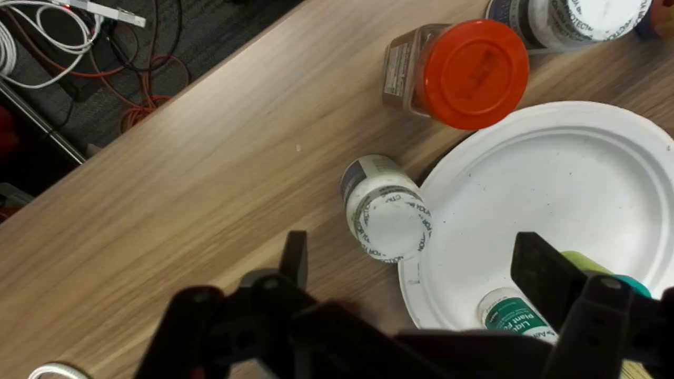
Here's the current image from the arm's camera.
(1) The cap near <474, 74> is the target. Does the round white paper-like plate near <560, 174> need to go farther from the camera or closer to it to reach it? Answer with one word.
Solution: closer
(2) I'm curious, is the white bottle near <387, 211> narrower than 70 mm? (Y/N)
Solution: Y
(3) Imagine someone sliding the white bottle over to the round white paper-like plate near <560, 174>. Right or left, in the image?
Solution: right
